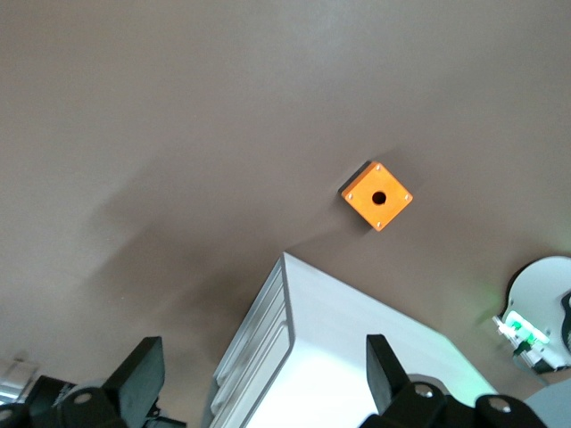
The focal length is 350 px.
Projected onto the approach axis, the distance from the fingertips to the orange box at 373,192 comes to 36 cm.
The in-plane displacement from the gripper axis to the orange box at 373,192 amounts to 14 cm to the right and 5 cm up.
